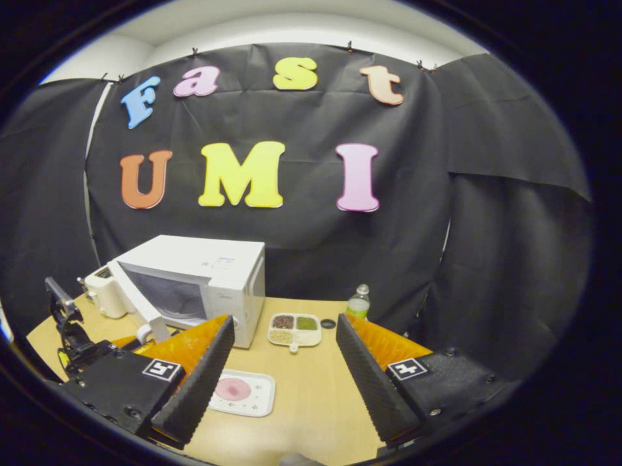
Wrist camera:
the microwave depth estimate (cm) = 46.2
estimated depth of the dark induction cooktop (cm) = Not in this picture
